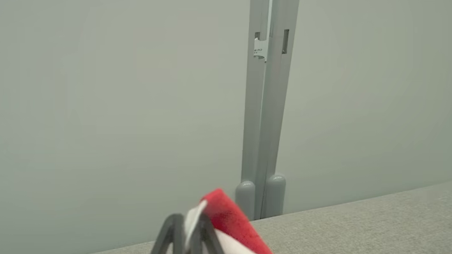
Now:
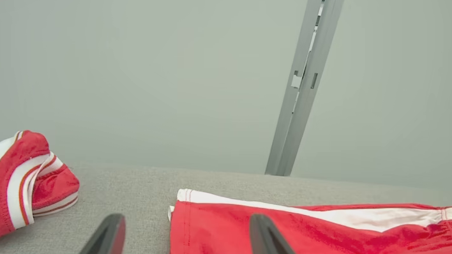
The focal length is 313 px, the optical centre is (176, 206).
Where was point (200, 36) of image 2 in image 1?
[102, 14]
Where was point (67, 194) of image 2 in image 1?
out of view
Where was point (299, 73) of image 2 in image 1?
[262, 36]
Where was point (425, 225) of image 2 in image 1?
out of view
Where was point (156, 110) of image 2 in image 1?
[69, 139]
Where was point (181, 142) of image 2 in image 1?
[118, 173]
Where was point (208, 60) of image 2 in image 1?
[125, 49]
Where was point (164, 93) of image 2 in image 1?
[72, 112]
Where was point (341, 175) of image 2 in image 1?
[340, 165]
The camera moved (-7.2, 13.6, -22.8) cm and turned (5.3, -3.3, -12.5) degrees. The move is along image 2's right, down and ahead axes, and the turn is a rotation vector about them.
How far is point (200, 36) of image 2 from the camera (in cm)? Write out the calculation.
Same point in image 1: (102, 14)
Lens distortion: small
With the camera's turn undone = (102, 14) rotated by (-5.3, 3.3, 12.5) degrees = (161, 44)
Disparity in x = 161 - 200 = -39 px
Pixels from centre = 161 - 176 = -15 px
Depth = (focal length * move right - pixels from centre * move ahead) / disparity = (313 * (-7.2) - (-15) * (-22.8)) / (-39) = (-2253.6 - 342) / (-39) = -2595.6 / (-39) = 66.6 cm
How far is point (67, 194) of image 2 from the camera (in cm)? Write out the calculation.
Same point in image 1: out of view, so can't triangulate
Depth ≈ 34.3 cm
